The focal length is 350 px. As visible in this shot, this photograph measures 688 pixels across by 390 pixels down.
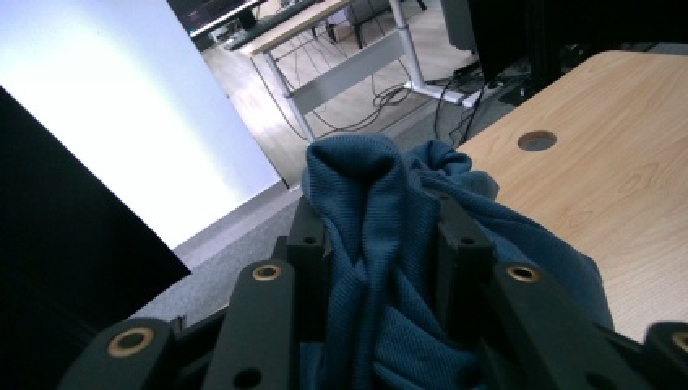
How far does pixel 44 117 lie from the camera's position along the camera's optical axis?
4.327ft

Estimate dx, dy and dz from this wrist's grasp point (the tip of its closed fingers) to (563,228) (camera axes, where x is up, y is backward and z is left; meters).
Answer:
(-0.030, -0.263, -0.228)

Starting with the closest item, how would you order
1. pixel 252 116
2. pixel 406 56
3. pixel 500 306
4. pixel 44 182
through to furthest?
pixel 500 306 < pixel 44 182 < pixel 406 56 < pixel 252 116

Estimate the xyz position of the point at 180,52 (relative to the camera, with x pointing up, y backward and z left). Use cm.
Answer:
(58.5, -144.3, 66.7)

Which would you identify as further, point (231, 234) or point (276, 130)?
point (276, 130)

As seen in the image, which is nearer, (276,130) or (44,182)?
(44,182)

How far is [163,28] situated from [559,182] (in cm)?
151.3

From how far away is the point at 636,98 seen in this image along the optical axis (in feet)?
1.58

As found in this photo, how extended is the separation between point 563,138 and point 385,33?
2.85 meters

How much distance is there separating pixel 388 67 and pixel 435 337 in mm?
2685

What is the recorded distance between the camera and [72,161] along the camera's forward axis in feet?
3.34

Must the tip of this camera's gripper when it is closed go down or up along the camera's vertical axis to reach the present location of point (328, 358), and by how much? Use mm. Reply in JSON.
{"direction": "down", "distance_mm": 31}

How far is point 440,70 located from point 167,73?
5.199 feet

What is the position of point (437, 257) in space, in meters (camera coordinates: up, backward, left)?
(-0.016, -0.086, -0.023)

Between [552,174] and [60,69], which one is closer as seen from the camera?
[552,174]

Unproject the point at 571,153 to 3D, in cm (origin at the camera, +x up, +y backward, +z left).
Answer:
(5.3, -45.2, -29.8)

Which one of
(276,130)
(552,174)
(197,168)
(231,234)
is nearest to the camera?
(552,174)

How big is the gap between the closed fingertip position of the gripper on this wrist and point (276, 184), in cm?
179.4

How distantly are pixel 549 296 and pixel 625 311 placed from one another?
31.6cm

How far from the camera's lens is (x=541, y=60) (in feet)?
4.97

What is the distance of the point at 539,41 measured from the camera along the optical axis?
4.814 ft

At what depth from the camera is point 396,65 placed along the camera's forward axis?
251.6 cm

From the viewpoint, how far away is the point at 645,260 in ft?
1.04

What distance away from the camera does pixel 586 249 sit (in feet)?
1.14

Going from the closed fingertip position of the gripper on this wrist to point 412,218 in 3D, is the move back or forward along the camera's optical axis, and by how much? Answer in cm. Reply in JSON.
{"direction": "back", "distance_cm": 2.2}

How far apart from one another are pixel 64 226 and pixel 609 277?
4.231ft

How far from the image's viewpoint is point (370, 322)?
80mm
